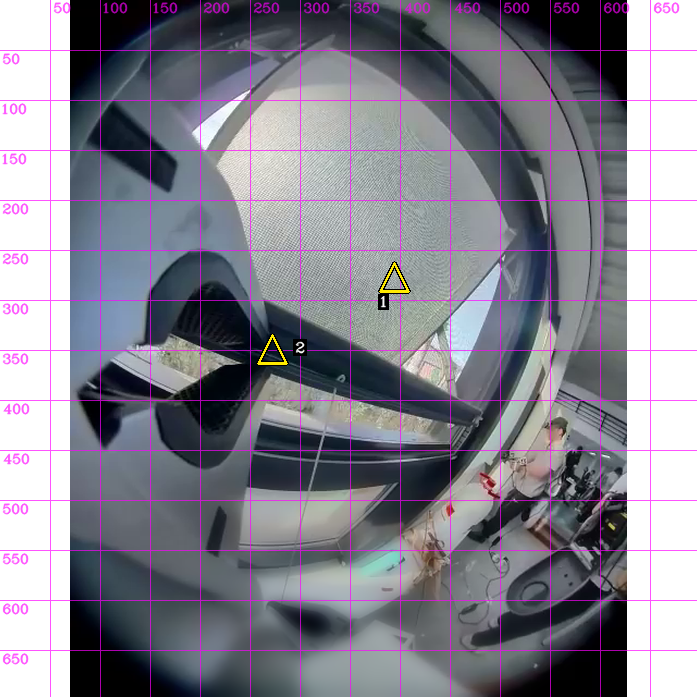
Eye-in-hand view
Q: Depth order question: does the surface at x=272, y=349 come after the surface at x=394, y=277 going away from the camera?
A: No.
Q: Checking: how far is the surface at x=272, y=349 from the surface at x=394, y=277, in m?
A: ~0.428 meters.
